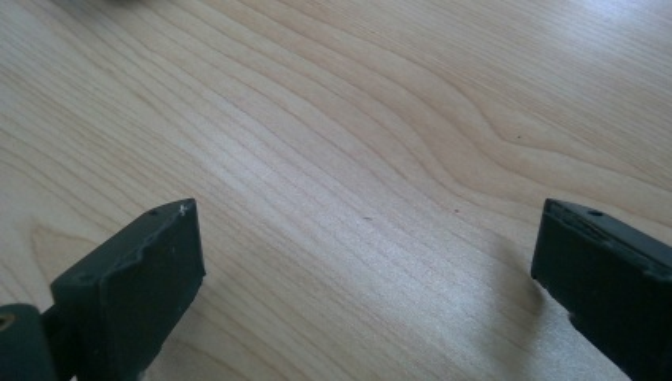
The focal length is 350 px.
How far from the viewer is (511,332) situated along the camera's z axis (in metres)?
0.10

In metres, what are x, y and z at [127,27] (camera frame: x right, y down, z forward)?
(-0.095, -0.074, 0.156)

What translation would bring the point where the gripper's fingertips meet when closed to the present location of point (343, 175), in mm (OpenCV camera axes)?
(-6, -12, 7)

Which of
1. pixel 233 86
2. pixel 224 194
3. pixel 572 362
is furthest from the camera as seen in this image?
pixel 233 86

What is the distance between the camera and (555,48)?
5.63 inches

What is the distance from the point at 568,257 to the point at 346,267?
5.7cm

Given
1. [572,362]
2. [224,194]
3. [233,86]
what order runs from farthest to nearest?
[233,86], [224,194], [572,362]

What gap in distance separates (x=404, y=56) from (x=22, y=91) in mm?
158

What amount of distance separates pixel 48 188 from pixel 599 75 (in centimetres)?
21.2

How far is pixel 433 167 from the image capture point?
0.12 m

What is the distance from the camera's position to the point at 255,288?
0.10m

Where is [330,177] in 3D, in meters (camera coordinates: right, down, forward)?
(-0.002, -0.005, 0.120)

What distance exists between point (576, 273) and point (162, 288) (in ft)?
0.28

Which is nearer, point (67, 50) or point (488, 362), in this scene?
point (488, 362)

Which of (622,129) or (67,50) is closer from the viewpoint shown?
(622,129)

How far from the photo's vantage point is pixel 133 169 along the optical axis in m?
0.12

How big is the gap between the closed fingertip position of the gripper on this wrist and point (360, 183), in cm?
1.1

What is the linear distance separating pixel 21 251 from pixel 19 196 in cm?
2.2

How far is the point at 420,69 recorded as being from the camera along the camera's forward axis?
14.0 cm

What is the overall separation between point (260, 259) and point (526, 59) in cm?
13.1

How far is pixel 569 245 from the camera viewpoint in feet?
0.24

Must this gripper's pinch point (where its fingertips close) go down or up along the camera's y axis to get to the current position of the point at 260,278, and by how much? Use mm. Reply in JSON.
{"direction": "down", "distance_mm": 20}

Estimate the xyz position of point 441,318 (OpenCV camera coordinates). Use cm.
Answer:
(3.0, 3.7, 9.9)

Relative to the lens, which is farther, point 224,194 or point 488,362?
point 224,194

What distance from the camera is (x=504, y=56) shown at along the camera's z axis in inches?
5.58

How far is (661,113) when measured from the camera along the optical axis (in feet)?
0.42

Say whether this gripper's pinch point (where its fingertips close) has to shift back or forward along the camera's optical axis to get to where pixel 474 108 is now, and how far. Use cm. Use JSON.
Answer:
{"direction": "forward", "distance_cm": 1.8}
